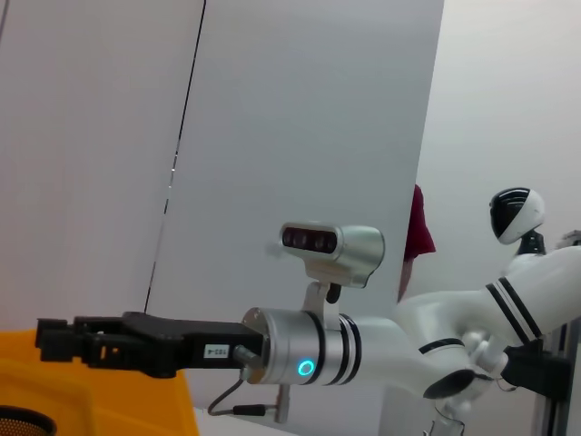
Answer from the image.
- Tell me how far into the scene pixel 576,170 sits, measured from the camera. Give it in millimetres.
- About 2350 mm.
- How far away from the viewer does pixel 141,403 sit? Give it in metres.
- Somewhere near 0.547 m.
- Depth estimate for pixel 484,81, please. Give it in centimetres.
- 247.1 cm or so.
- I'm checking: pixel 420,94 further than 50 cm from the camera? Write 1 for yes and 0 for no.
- 1
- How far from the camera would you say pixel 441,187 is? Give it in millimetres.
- About 2444 mm.
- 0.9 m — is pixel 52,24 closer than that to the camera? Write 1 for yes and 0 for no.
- 1
